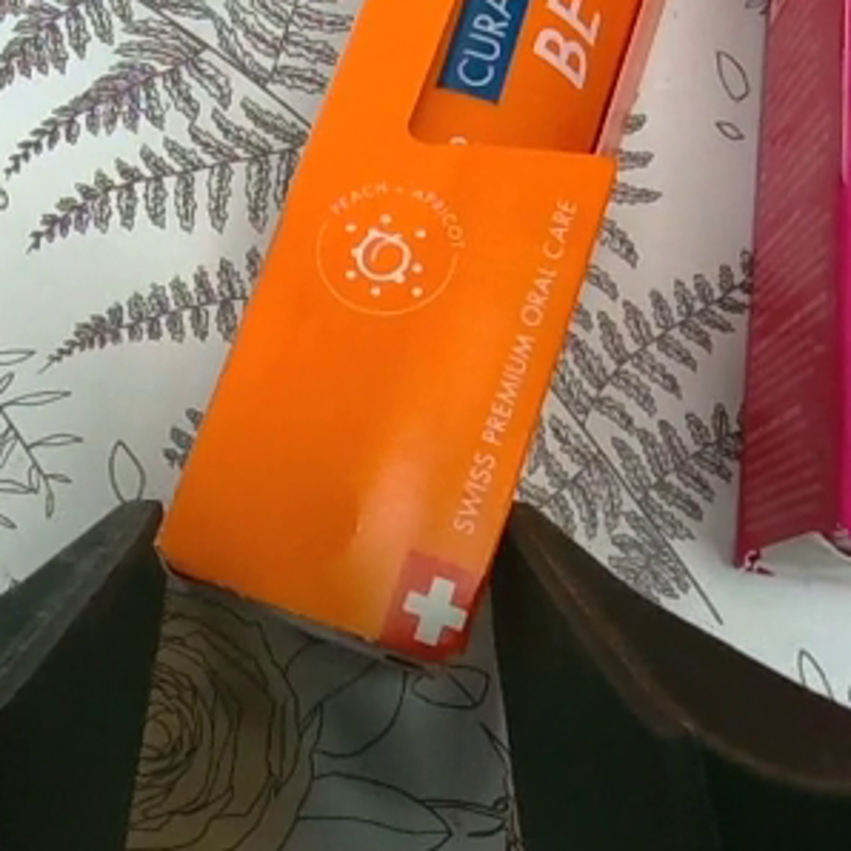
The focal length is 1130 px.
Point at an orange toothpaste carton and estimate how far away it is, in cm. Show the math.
Location: (349, 481)
Opposite edges: (333, 90), (610, 182)
Size in the image = √((610 - 333)² + (182 - 90)²) = 292 px
True size ≈ 3.4 cm
Distance = focal length × true size / size in the image = 1130 × 3.4 / 292 = 13.2 cm
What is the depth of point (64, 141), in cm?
16.9
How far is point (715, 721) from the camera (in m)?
0.078
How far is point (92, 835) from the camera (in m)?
0.106
